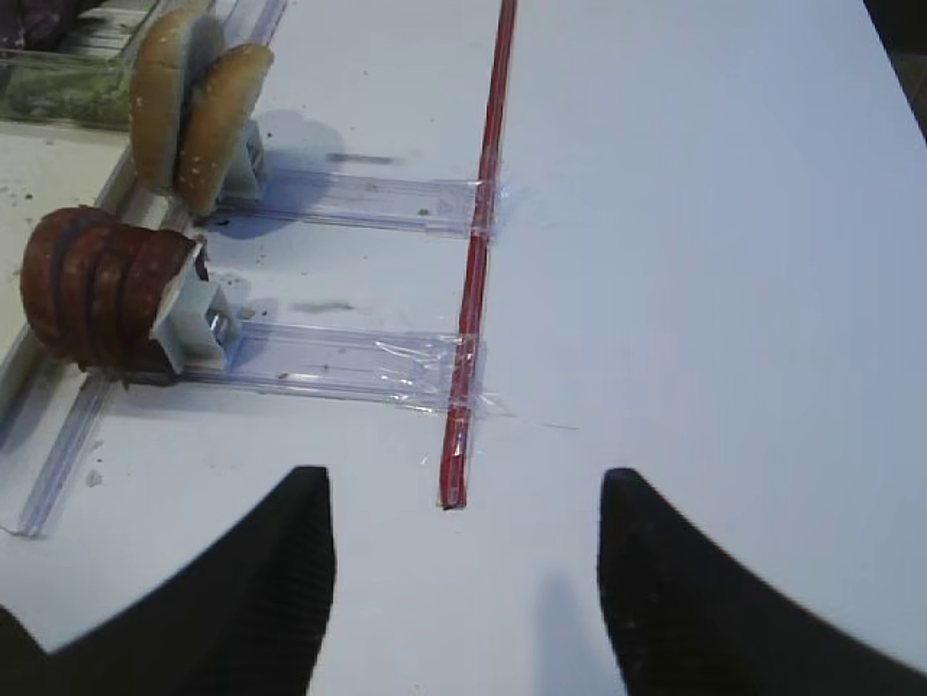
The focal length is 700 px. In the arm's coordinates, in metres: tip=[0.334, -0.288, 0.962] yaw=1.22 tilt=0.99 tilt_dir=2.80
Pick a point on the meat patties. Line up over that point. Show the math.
Meat patties: at (94, 283)
Spot straight below the gripper: (466, 683)
Error right in the image ~ -0.149 m
Error up in the image ~ 0.135 m
Image right, in the arm's axes = (cos(yaw), sin(yaw)) = (cos(1.22), sin(1.22)) = (0.344, 0.939)
Image up, in the arm's axes = (-sin(yaw), cos(yaw)) = (-0.939, 0.344)
Move = error right * image right + error up * image up = -0.149 * (0.344, 0.939) + 0.135 * (-0.939, 0.344) = (-0.178, -0.093) m
Goal = tip + move = (0.334, -0.288) + (-0.178, -0.093) = (0.156, -0.381) m
Distance to move = sqrt((-0.178)**2 + (-0.093)**2) = 0.201 m
Lined up already (within 0.02 m)? 0.201 >= 0.02, so no
